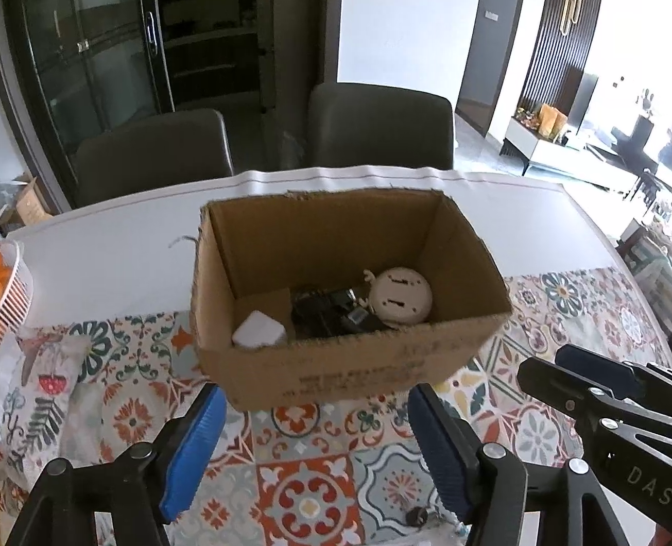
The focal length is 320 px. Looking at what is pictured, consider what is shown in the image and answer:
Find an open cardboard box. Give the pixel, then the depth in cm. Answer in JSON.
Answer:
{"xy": [346, 369], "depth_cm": 22.9}

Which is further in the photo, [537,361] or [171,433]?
[537,361]

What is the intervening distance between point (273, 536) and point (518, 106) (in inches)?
117.79

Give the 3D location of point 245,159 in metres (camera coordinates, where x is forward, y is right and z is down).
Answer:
(1.918, -0.573, -0.752)

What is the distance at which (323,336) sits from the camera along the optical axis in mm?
336

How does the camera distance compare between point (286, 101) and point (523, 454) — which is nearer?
point (523, 454)

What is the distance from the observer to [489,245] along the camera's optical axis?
0.486 meters

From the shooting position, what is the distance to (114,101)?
1042mm

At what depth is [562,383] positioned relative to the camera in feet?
0.347

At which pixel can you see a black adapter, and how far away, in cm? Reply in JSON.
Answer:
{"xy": [331, 310], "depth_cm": 34.0}

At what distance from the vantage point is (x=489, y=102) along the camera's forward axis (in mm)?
2995

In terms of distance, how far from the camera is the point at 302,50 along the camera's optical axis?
47.09 inches

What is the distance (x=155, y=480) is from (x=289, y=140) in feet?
5.576

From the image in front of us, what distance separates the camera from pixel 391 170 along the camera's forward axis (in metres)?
0.599

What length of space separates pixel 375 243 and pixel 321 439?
21.2cm

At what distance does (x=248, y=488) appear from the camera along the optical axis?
24.0 centimetres

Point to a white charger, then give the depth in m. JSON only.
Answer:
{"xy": [259, 333], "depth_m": 0.305}

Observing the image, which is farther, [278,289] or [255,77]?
[255,77]

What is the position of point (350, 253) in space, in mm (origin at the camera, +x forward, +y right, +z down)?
(350, 17, -21)

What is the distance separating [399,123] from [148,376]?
29.01 inches
